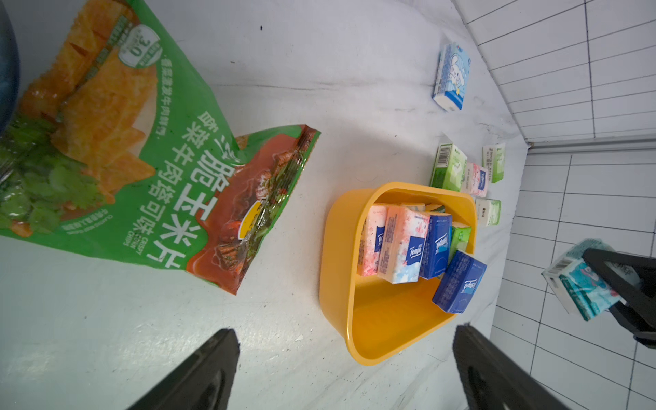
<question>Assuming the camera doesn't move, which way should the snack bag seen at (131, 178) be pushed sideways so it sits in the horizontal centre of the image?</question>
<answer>Right</answer>
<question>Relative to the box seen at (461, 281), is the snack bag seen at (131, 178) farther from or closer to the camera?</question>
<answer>Closer</answer>
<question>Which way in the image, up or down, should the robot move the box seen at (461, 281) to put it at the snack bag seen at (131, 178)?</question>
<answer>Up</answer>
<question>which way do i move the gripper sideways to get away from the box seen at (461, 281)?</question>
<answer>Left</answer>
